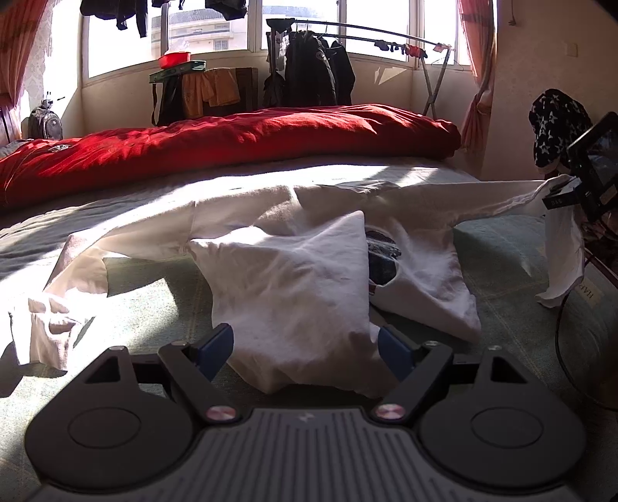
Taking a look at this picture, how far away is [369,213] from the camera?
0.411 meters

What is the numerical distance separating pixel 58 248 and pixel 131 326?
1.005 ft

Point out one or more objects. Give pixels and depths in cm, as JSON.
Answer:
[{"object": "green bedsheet", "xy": [513, 262], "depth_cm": 34.7}, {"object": "red duvet", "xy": [232, 143], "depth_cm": 68.8}, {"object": "white long-sleeved garment", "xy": [294, 277], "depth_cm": 22.5}]

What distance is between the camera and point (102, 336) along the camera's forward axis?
0.225m

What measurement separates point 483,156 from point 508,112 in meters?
0.422

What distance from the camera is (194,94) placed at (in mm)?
1493

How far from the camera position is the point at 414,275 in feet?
0.914

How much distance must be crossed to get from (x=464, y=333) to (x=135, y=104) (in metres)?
2.601

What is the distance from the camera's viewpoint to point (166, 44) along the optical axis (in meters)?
1.657

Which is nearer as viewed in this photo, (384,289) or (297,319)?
(297,319)

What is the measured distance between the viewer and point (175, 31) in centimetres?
163.1

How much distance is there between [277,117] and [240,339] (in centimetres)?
75.3

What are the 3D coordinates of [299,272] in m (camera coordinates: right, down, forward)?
(-0.004, 0.009, 0.226)

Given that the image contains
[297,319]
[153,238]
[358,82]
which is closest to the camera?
[297,319]

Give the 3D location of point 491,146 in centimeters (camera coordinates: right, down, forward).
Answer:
(126.2, -77.2, 155.1)

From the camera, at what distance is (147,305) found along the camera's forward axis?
268mm

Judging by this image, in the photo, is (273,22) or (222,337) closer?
(222,337)

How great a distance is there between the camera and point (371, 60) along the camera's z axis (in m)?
2.162
